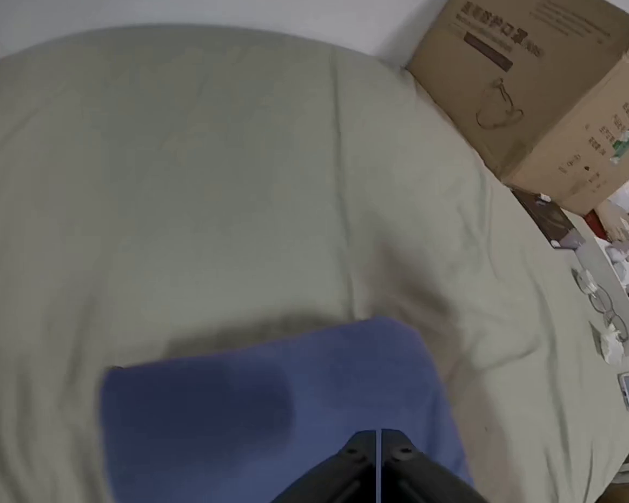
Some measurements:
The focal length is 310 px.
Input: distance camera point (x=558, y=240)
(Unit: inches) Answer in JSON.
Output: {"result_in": 20.1}
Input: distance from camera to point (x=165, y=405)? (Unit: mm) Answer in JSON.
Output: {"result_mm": 149}
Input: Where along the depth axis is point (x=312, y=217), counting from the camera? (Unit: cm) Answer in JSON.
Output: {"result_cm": 31.3}
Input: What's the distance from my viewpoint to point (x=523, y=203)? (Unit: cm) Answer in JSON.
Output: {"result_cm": 55.2}
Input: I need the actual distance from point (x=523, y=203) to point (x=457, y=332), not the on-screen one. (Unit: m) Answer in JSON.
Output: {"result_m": 0.451}
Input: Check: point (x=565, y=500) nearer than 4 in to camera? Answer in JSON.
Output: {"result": false}
